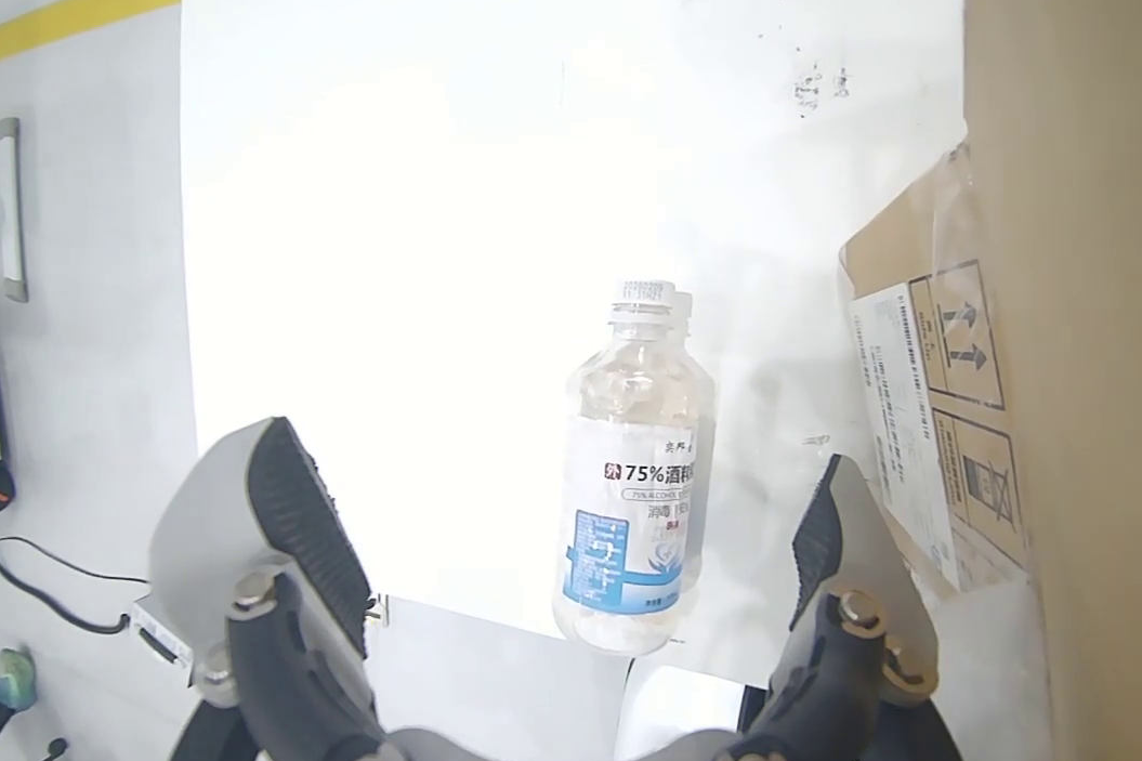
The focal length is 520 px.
Prompt: is the blue-and-white label @ (628, 483) over 0.1 m wide
Answer yes or no.
Response: no

Prompt: Judging by the image, how wide do you think the bottle @ (638, 404) is, in m? A rough figure will do. Just the number.
Response: 0.06

Prompt: Which is of larger size, the blue-and-white label @ (628, 483) or the bottle @ (638, 404)?
Response: bottle

Prompt: In three-dimensional space, how far apart are the bottle @ (638, 404) and the blue-and-white label @ (628, 483), in m? A rough figure will do. Just the number.
Response: 0.04

Prompt: Tell me how far into the scene the bottle @ (638, 404) sits, measured from the camera. Measure in m. A rough figure will do. Just the number.
Response: 0.23

